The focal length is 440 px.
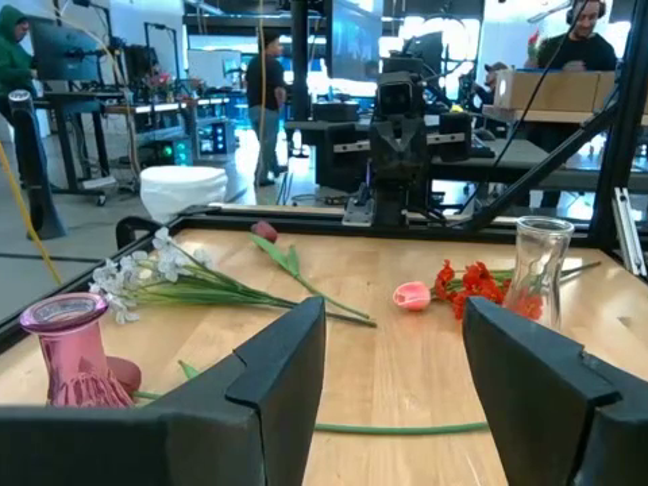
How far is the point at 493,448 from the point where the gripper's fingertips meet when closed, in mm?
264

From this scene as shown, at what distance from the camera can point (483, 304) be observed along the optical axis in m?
0.10

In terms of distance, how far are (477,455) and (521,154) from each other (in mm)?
1164

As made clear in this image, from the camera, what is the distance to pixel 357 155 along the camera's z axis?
0.59 m

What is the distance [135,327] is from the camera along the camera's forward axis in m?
0.49

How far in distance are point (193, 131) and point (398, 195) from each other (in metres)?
4.21

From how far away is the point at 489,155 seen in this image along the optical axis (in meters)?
1.20

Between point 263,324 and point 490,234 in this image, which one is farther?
point 490,234

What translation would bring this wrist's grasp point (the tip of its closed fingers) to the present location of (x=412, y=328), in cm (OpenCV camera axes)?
(7.9, 7.5, 36.8)

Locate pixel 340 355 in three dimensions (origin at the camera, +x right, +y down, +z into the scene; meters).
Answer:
(0.018, 0.111, 0.431)

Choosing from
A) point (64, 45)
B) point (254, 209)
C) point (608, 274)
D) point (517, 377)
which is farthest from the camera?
point (64, 45)

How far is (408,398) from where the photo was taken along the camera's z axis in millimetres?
366

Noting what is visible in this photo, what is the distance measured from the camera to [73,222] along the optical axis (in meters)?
3.82

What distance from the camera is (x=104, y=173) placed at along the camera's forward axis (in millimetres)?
4699

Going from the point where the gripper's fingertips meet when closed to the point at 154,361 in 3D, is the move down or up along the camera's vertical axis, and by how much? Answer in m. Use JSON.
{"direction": "down", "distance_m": 0.093}

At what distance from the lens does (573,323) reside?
0.48 m

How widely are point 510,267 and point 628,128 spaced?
1.025ft

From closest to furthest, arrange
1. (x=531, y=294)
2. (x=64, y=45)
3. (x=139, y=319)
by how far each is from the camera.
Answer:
(x=531, y=294)
(x=139, y=319)
(x=64, y=45)

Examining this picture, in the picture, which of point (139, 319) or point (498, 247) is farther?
point (498, 247)

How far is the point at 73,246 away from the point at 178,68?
7.163 feet

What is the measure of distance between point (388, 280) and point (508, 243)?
270 mm

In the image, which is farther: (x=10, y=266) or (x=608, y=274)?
(x=10, y=266)

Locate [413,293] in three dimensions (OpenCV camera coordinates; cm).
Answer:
(10.5, 5.9, 50.1)

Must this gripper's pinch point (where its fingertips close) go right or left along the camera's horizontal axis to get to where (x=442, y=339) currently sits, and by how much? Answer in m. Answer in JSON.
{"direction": "right", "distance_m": 0.107}

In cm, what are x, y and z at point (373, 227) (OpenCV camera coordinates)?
(8.9, -2.7, 77.1)

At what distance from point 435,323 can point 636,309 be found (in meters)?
0.26

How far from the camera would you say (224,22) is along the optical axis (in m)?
4.47
